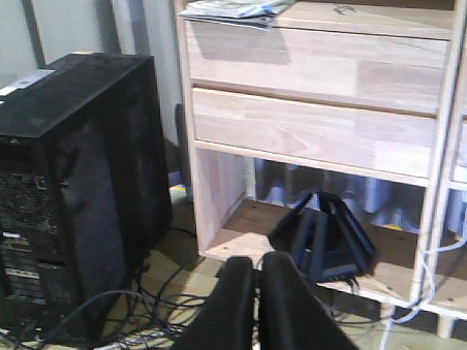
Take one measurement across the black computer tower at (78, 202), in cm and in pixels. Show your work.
Actual span ≈ 57.8 cm
Edge pixels: (35, 74), (108, 289)
Span in pixels = √((108 - 35)² + (289 - 74)²) = 227 px
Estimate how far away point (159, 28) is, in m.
1.580
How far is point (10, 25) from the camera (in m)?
1.765
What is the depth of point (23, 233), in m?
1.135
